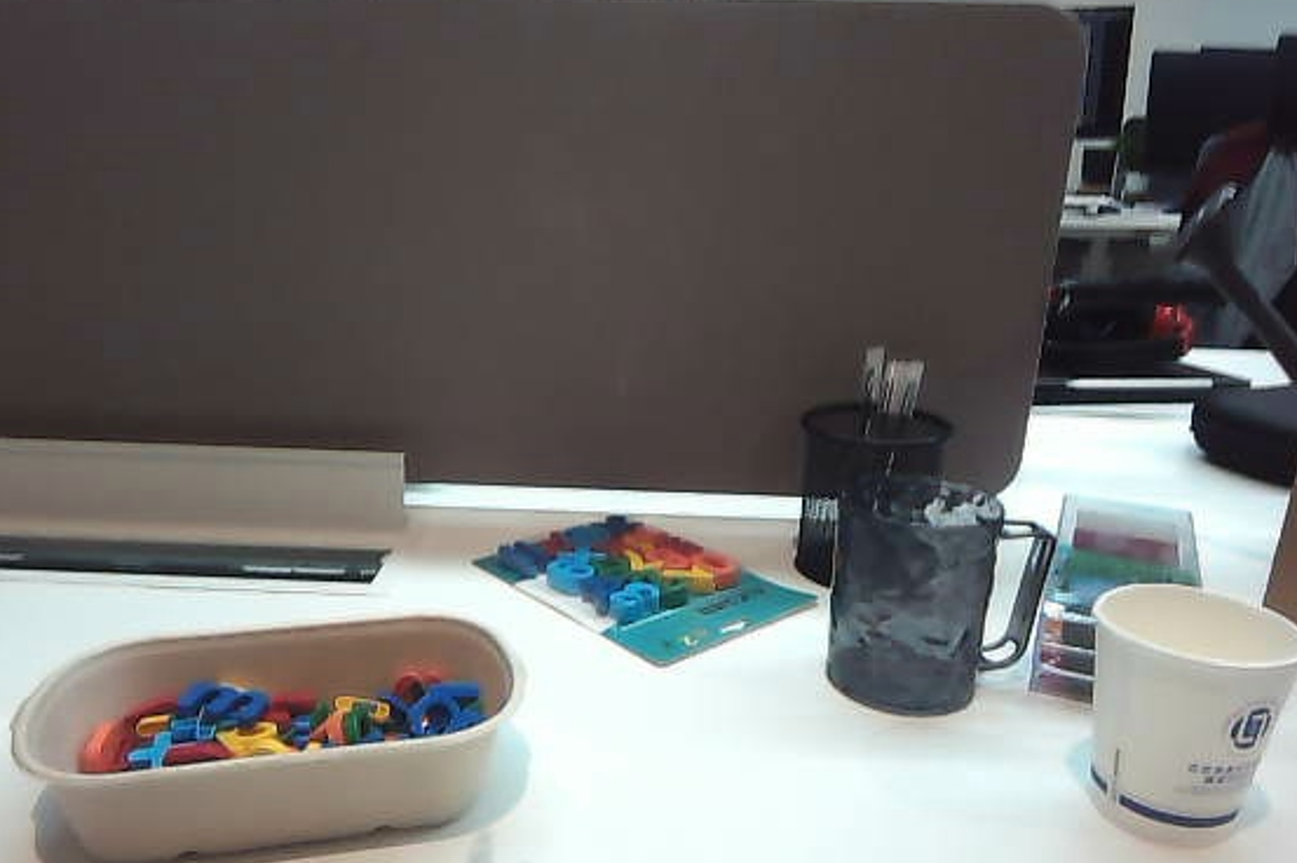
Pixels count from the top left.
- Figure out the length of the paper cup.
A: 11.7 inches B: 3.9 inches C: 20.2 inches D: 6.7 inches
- B
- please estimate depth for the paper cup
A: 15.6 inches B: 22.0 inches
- A
